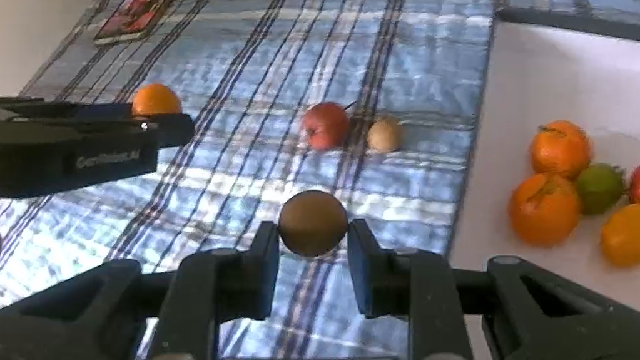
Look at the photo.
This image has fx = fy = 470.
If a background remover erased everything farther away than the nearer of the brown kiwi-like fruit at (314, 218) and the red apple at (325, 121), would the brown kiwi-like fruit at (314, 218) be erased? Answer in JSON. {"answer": "no"}
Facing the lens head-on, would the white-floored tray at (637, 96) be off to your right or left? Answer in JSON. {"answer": "left"}
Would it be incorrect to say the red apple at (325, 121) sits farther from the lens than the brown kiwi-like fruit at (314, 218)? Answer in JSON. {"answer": "no"}
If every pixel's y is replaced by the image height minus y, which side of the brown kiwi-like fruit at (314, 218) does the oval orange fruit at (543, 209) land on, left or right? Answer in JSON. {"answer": "right"}
